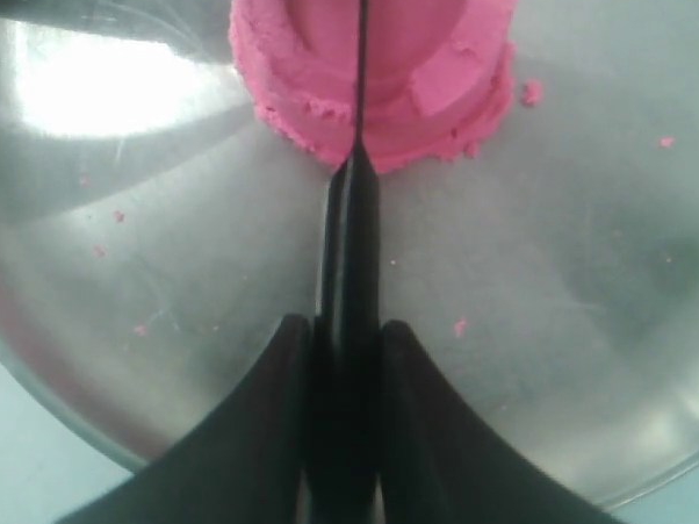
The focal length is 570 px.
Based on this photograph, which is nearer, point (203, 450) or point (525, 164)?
point (203, 450)

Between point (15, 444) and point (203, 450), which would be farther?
point (15, 444)

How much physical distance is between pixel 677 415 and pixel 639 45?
9.7cm

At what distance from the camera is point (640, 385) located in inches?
5.82

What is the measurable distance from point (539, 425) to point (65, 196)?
0.452ft

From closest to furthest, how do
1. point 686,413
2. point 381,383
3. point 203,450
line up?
point 203,450 → point 381,383 → point 686,413

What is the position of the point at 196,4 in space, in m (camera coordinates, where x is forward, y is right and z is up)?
(0.158, -0.043, 0.072)

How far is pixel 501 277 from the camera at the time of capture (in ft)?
0.498

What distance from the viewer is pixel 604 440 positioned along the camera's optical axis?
14.6 cm

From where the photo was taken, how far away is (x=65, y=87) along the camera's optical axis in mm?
157

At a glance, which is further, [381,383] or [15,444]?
[15,444]

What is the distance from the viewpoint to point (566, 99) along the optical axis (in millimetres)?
154

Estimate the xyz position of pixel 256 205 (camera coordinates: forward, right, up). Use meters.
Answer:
(0.154, -0.025, 0.015)

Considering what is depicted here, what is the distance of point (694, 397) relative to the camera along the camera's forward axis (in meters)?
0.146

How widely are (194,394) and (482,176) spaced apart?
9.5cm

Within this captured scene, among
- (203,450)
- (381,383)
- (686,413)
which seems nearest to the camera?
(203,450)

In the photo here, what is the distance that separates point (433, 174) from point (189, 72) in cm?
7.3

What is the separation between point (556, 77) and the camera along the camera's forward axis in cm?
15.5

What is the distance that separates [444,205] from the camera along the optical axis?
0.503ft

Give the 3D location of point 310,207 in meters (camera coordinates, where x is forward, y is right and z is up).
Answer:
(0.153, -0.010, 0.015)

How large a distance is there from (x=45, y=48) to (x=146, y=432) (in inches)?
4.25

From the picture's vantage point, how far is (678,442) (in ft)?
0.475

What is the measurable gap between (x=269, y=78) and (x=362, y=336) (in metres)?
0.063
